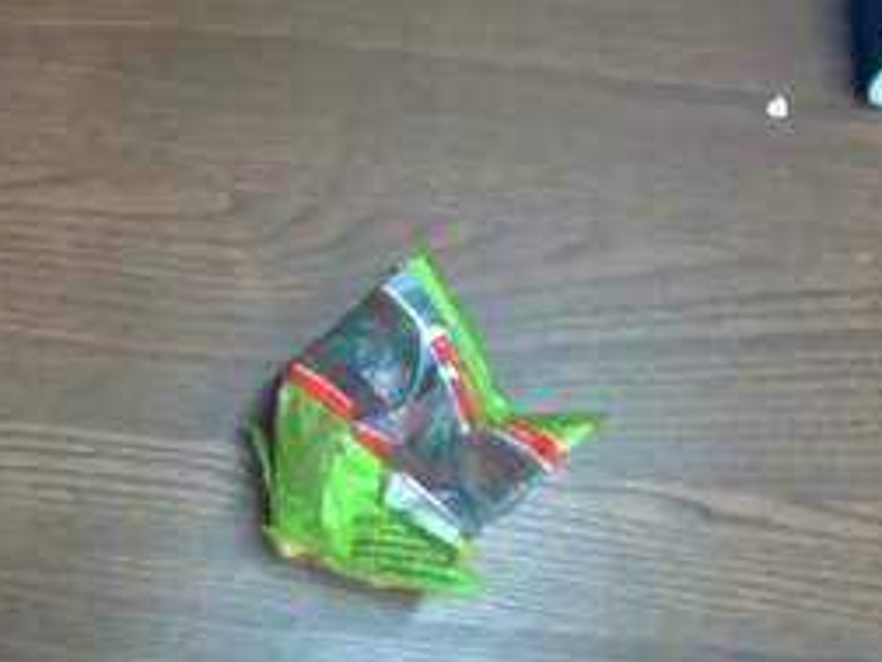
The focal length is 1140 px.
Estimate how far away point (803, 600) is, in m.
0.52
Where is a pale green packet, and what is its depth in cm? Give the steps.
Position in the image: (404, 453)
Edges: (298, 359), (485, 524)
Size in pixels = √((485 − 298)² + (524 − 359)²) = 249 px
Actual size ≈ 10.8 cm
Distance = focal length × actual size ÷ size in pixels = 1140 × 10.8 ÷ 249 = 49.4 cm
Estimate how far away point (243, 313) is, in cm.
53.9
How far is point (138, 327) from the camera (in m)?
0.53
